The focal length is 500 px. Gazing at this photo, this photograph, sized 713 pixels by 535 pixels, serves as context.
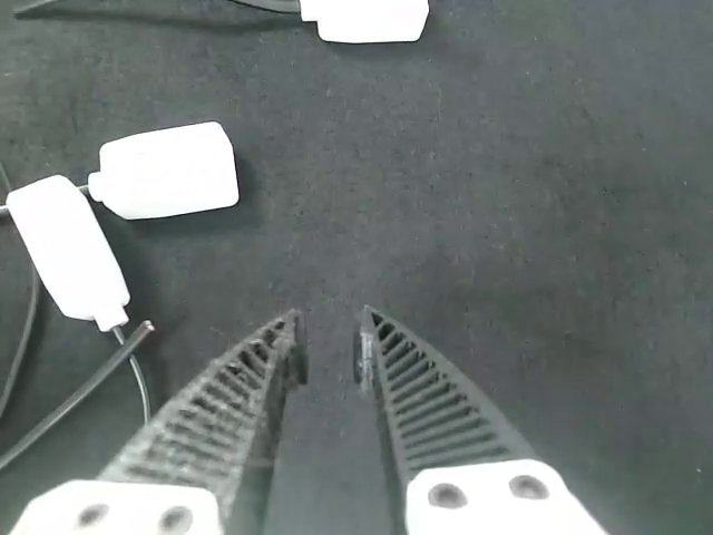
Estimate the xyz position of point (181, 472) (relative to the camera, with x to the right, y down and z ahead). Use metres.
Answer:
(-0.027, 0.034, 0.082)

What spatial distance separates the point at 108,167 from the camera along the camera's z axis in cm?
19.1

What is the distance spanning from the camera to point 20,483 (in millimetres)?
180

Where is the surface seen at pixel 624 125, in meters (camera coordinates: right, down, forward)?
(0.130, -0.063, 0.241)

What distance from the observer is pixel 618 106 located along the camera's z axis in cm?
24.3

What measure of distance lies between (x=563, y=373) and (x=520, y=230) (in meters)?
0.063

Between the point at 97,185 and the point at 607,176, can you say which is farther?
the point at 607,176

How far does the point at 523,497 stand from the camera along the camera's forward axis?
3.02 inches

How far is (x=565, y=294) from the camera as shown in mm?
217

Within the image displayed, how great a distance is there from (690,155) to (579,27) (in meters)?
0.082

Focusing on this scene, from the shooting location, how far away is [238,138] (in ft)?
0.719

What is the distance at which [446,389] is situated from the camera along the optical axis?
101mm

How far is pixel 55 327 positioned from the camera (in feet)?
0.635

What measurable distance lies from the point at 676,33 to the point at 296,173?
209mm

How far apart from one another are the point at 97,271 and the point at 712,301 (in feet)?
0.828

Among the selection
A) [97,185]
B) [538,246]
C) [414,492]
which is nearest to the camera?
[414,492]

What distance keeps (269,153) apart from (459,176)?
0.277 feet

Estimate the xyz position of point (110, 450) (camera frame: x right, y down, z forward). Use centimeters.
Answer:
(-8.7, 7.0, 18.6)

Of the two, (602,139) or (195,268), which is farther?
(602,139)

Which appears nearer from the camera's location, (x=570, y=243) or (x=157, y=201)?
(x=157, y=201)

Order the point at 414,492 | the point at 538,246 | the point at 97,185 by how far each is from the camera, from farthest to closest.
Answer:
the point at 538,246 > the point at 97,185 > the point at 414,492

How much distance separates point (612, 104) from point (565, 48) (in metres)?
0.036

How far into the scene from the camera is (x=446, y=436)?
0.090m
